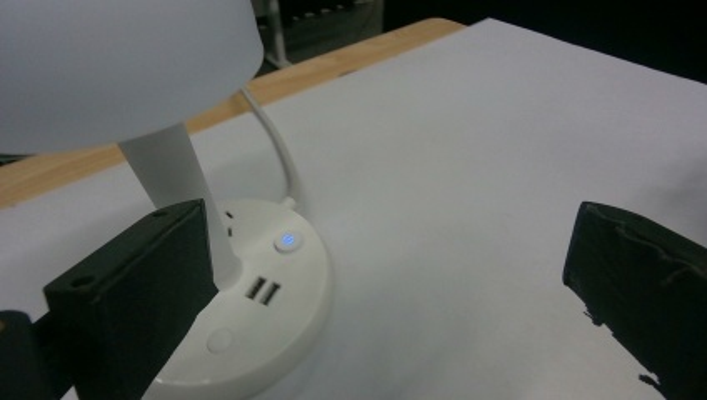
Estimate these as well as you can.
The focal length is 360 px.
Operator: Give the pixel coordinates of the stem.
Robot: [170, 179]
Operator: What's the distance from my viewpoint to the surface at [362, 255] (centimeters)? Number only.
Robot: 23.9
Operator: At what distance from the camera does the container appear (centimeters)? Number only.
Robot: no container visible
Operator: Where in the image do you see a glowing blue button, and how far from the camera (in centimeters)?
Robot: [287, 242], 20.8 centimetres
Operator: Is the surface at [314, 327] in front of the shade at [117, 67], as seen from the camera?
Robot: nope
